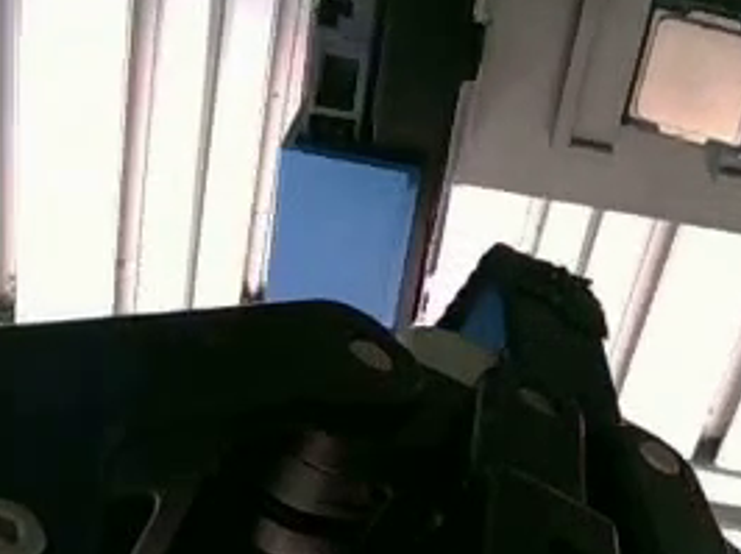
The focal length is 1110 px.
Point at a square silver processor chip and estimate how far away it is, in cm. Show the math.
Location: (703, 76)
Endpoints: (684, 137), (716, 19)
Size in the image = √((716 − 684)² + (137 − 19)²) = 122 px
True size ≈ 3.2 cm
Depth = focal length × true size / size in the image = 1110 × 3.2 / 122 = 29.1 cm
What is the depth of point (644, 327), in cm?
35.8
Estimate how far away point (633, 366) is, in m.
0.37
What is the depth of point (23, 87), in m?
0.32
